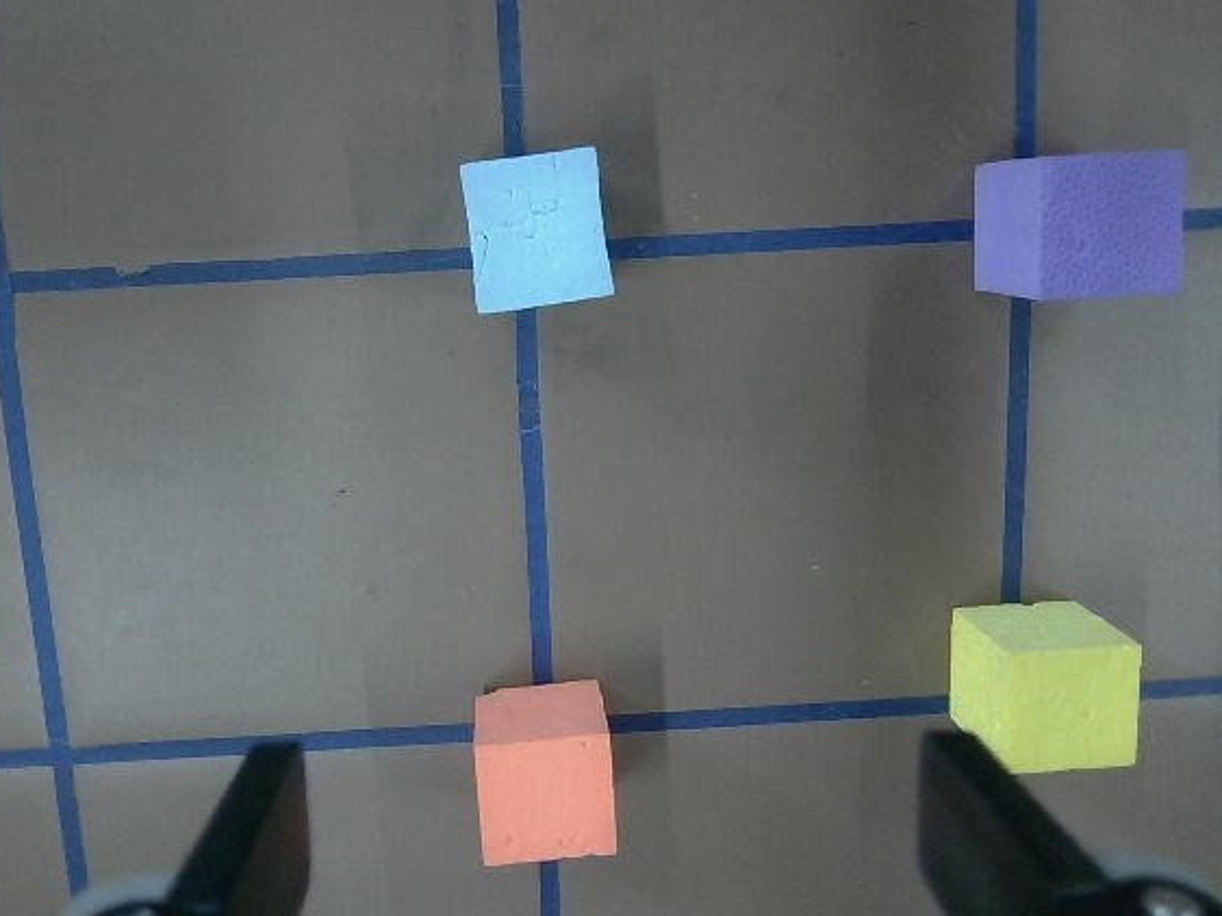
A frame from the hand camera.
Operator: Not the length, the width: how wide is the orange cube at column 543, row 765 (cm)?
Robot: I'd say 6.1 cm.
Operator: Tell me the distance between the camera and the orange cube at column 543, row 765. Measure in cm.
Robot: Maybe 45.2 cm.
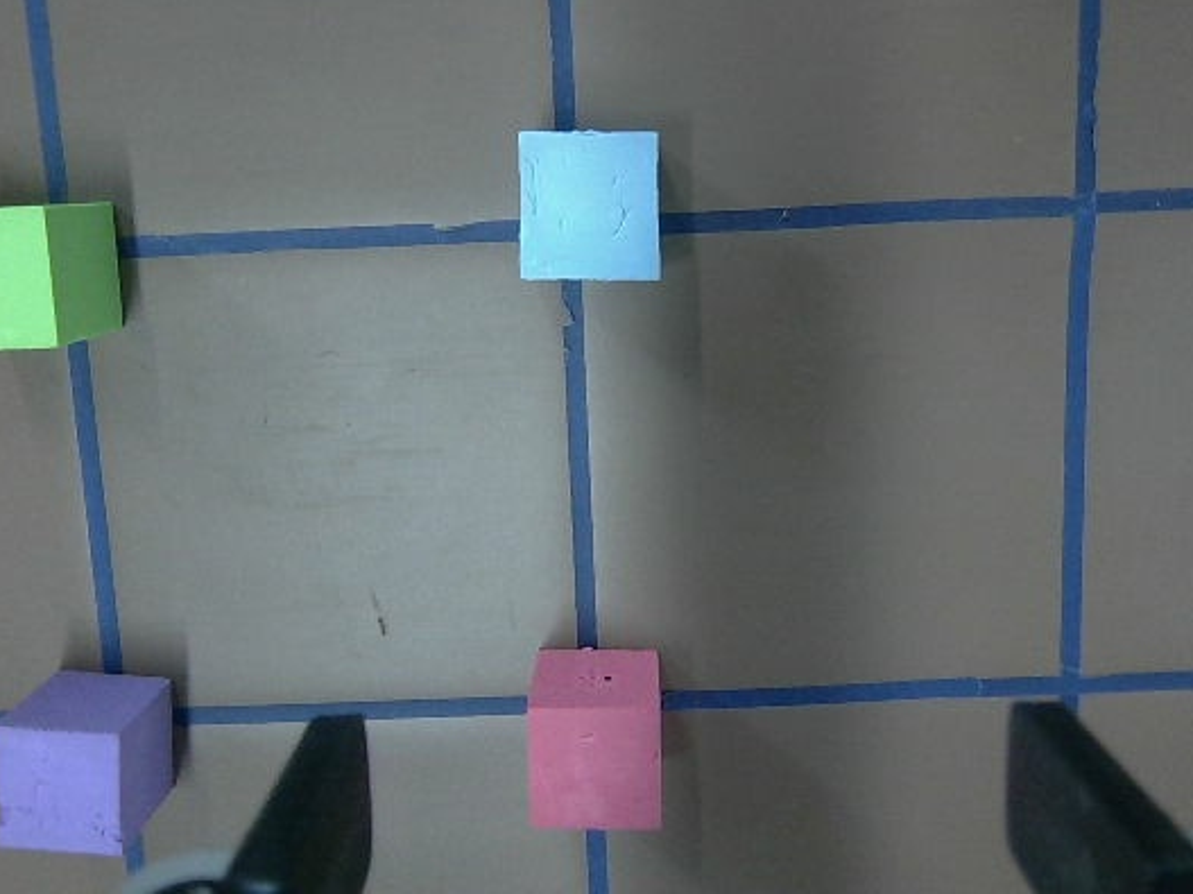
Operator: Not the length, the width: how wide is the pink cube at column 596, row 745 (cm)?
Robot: I'd say 6.0 cm.
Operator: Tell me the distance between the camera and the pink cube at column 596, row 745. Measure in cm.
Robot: Maybe 48.4 cm.
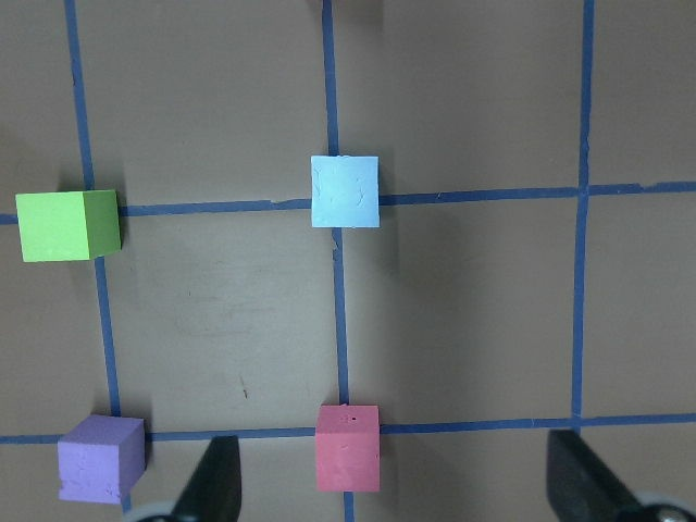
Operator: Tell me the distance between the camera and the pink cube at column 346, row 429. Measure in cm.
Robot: Maybe 48.9 cm.
